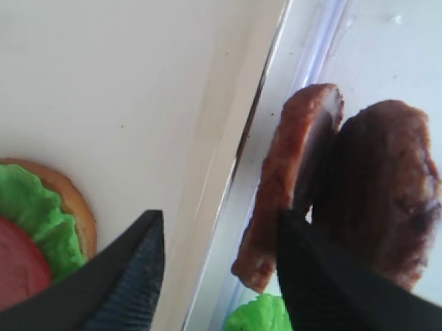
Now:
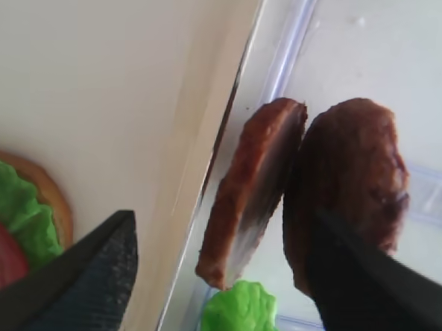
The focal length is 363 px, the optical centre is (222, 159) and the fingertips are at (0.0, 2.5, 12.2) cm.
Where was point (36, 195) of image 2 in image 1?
[59, 205]
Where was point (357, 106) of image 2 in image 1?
[387, 109]
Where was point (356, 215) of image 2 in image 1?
[381, 227]
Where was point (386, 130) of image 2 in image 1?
[417, 133]
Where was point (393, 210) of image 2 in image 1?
[422, 221]
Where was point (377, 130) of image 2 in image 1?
[407, 133]
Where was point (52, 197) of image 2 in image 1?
[76, 207]
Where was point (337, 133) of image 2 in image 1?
[364, 138]
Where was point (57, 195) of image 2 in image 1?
[80, 204]
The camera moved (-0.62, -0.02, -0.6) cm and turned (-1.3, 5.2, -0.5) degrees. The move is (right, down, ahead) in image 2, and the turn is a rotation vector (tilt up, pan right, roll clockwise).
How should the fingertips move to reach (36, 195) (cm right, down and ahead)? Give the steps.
Same point in image 1: (59, 205)
Lens distortion: small
With the camera's turn undone = (59, 205) rotated by (1.3, -5.2, 0.5) degrees = (18, 197)
Disparity in x = 18 − 36 = -18 px
Pixels from centre = 18 − 222 = -204 px
Depth = (focal length × move right − pixels from centre × move ahead) ÷ disparity = (363 × (-0.62) − (-204) × (-0.6)) ÷ (-18) = (-225.06 − 122.4) ÷ (-18) = -347.46 ÷ (-18) = 19.3 cm
Right of the camera = (x − centre x) × depth ÷ focal length = (36 − 222) × 19.3 ÷ 363 = -9.9 cm
Down from the camera = (y − centre y) × depth ÷ focal length = (195 − 159) × 19.3 ÷ 363 = 1.9 cm
From the fingertips = (right, down, depth) − fingertips = (-9.9, 1.9, 19.3) − (0.0, 2.5, 12.2) = (-9.9, -0.6, 7.1) cm
Would the fingertips close on that exact spot? no
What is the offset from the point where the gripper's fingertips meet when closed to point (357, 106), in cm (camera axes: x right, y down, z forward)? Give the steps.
Same point in image 1: (387, 109)
Lens distortion: small
With the camera's turn undone = (387, 109) rotated by (1.3, -5.2, 0.5) degrees = (350, 104)
Disparity in x = 350 − 357 = -7 px, too small to triangulate
Depth ≈ 15.1 cm
Right of the camera = (x − centre x) × depth ÷ focal length = (357 − 222) × 15.1 ÷ 363 = 5.6 cm
Down from the camera = (y − centre y) × depth ÷ focal length = (106 − 159) × 15.1 ÷ 363 = -2.2 cm
From the fingertips = (right, down, depth) − fingertips = (5.6, -2.2, 15.1) − (0.0, 2.5, 12.2) = (5.6, -4.7, 2.9) cm
Would the fingertips close on that exact spot? no
